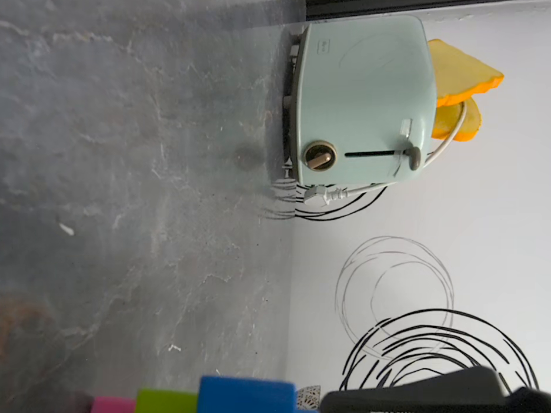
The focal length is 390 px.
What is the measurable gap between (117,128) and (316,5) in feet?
2.365

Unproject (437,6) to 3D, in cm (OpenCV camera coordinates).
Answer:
(25.9, -30.6, 75.0)

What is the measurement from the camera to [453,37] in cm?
76.4

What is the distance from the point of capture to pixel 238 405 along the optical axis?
7.4 centimetres

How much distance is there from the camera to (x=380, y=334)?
71.6cm

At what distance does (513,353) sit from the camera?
0.689m

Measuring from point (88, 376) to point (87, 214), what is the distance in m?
0.044

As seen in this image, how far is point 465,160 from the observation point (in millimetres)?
734

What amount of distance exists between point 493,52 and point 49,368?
825 mm

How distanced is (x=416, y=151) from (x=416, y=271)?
0.311 metres

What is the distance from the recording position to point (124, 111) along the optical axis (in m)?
0.124

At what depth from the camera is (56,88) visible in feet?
0.301

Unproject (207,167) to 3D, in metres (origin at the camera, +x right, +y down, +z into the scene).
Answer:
(-0.037, -0.019, 0.211)

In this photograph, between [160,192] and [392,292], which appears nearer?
[160,192]

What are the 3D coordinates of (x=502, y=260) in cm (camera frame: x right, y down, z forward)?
(36.2, 8.8, 70.7)

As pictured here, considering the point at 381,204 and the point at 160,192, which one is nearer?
the point at 160,192

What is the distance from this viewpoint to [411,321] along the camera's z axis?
2.338ft

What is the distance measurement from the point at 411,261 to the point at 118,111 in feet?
2.218

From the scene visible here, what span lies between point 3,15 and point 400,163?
462mm

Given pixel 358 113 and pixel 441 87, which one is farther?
pixel 441 87

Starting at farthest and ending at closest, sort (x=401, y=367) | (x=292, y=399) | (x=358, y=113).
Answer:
(x=401, y=367)
(x=358, y=113)
(x=292, y=399)

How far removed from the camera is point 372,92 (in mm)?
480

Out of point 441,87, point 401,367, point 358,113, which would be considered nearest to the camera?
point 358,113
